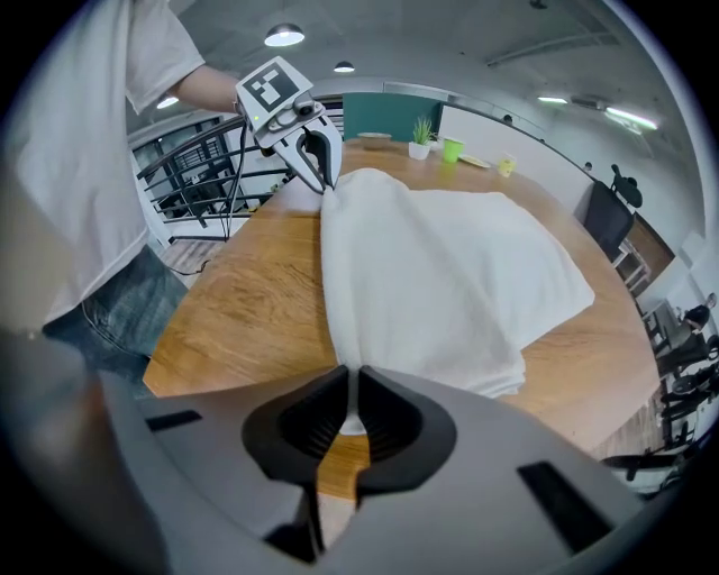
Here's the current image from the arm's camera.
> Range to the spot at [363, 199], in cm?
21.5cm
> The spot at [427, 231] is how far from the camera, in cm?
18.6cm
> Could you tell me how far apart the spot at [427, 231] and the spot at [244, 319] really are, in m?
0.215m
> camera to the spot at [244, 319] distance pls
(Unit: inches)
5.4in
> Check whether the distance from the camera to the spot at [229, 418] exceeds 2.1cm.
yes
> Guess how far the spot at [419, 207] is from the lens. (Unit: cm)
22.9cm
